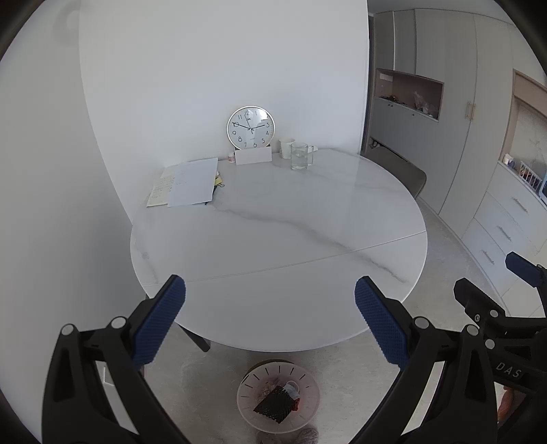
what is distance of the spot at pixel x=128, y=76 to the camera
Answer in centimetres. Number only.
70.0

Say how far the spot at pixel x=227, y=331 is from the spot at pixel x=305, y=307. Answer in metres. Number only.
0.199

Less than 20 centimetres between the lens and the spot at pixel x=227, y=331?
no

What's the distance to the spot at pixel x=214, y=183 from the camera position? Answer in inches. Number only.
36.3

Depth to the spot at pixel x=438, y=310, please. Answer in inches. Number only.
41.7

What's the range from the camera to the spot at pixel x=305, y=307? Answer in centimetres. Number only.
48.3

